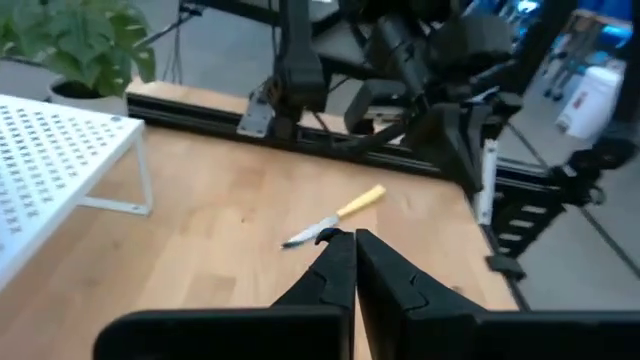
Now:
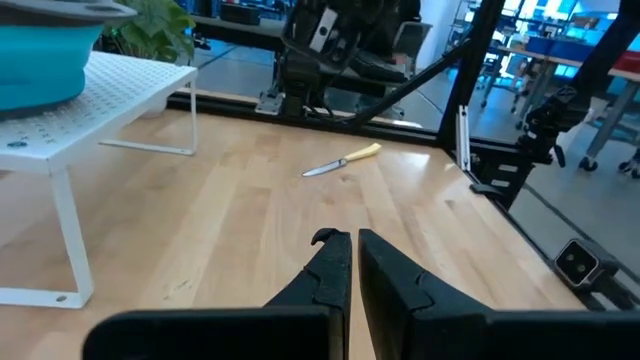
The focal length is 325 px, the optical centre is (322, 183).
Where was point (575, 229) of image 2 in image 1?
[591, 220]
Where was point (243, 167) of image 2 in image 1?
[208, 236]
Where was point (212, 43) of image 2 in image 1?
[203, 10]
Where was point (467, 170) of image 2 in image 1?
[485, 224]
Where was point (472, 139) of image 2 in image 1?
[499, 172]
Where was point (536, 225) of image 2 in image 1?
hidden
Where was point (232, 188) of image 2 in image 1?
[187, 280]
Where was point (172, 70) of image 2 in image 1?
[108, 130]
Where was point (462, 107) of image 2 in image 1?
[490, 142]
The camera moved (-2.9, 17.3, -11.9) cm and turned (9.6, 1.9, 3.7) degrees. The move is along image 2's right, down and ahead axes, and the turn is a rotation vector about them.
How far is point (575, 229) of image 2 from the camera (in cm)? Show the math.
Same point in image 1: (591, 220)
Lens distortion: small
Corrected for the turn = (591, 220) rotated by (-9.6, -1.9, -3.7) degrees = (584, 257)
Shift in y = 257 - 229 = 28 px
Pixels from centre = 257 - 183 = 74 px
Depth = (focal length · move down - pixels from centre · move ahead) / shift = (325 · 17.3 - 74 · (-11.9)) / 28 = (5622.5 - (-880.6)) / 28 = 6503.1 / 28 = 232.3 cm
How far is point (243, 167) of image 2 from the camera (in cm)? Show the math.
Same point in image 1: (208, 236)
Lens distortion: small
Corrected for the turn = (208, 236) rotated by (-9.6, -1.9, -3.7) degrees = (196, 303)
Shift in y = 303 - 167 = 136 px
Pixels from centre = 303 - 183 = 120 px
Depth = (focal length · move down - pixels from centre · move ahead) / shift = (325 · 17.3 - 120 · (-11.9)) / 136 = (5622.5 - (-1428)) / 136 = 7050.5 / 136 = 51.8 cm
